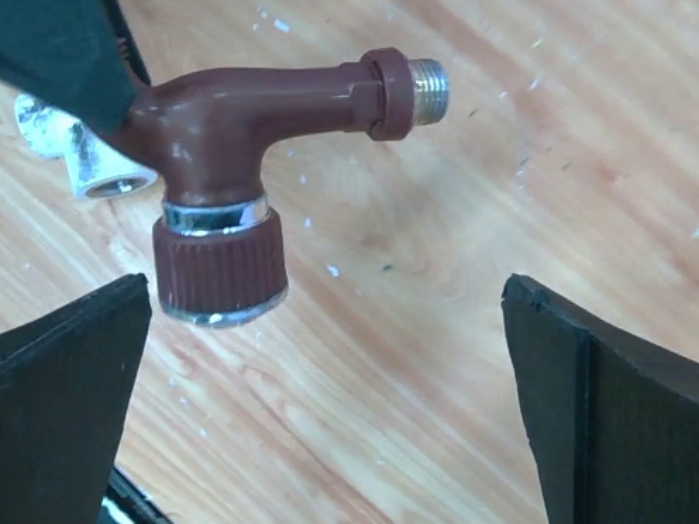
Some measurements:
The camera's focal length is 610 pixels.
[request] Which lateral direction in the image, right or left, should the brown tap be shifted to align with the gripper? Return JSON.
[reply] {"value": "right"}
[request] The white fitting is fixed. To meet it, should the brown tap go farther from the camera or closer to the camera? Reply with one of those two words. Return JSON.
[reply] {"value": "farther"}
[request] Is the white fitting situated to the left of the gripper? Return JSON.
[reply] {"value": true}
